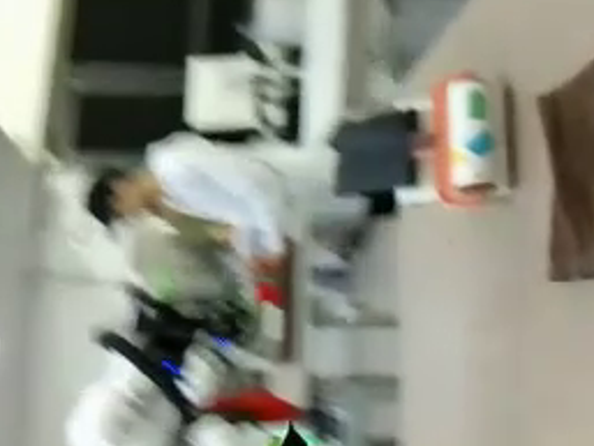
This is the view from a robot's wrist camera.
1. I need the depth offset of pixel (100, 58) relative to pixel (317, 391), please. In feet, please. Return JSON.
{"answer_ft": 10.6}
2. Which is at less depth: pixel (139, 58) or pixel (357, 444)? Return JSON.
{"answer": "pixel (357, 444)"}
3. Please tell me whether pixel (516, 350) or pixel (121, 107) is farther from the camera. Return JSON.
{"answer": "pixel (121, 107)"}
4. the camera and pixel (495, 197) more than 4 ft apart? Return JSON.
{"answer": false}
